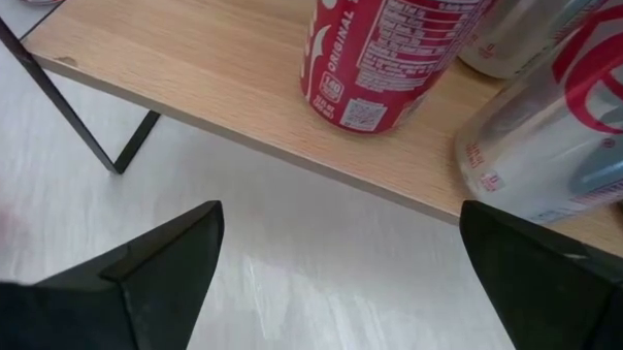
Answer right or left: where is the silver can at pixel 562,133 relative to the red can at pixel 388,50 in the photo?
right
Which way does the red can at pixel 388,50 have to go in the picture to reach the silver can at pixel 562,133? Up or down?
down
